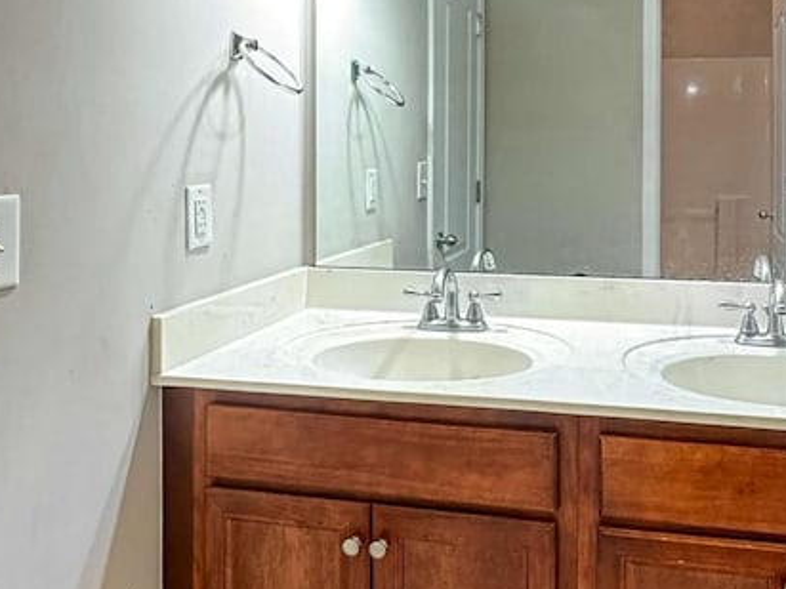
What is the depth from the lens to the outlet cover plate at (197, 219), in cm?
160.3
